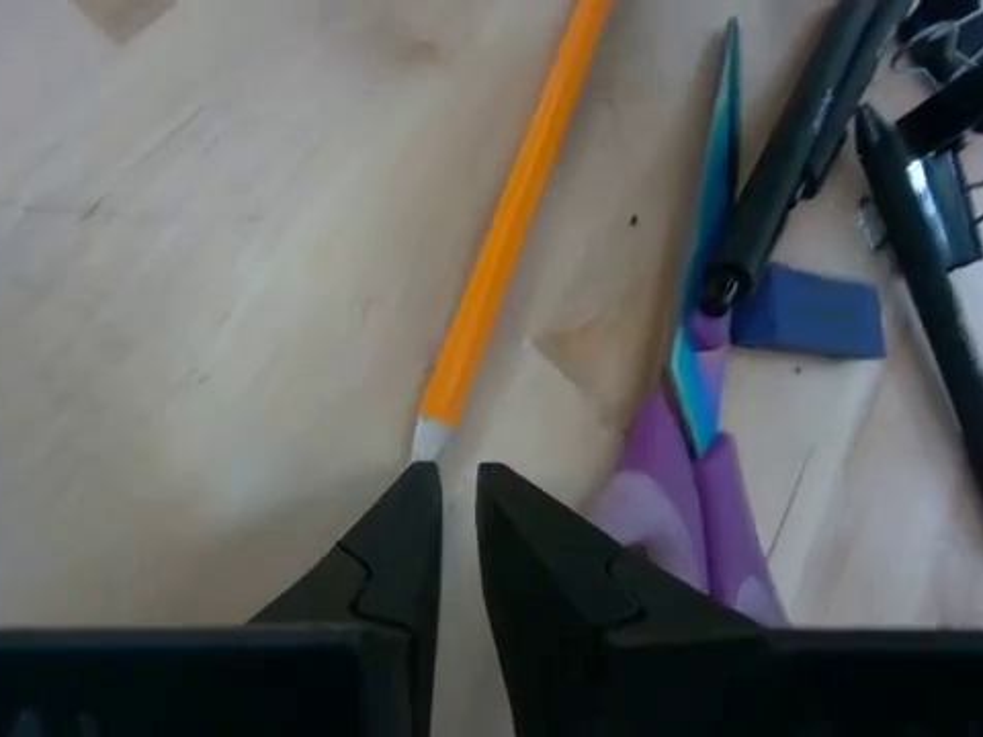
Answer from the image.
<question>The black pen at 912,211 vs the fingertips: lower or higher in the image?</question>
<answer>higher</answer>
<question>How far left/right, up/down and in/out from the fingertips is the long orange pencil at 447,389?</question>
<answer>left 0.2cm, up 1.3cm, forward 1.3cm</answer>
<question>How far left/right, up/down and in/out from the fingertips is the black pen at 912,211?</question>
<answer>right 13.2cm, up 3.6cm, forward 9.1cm</answer>
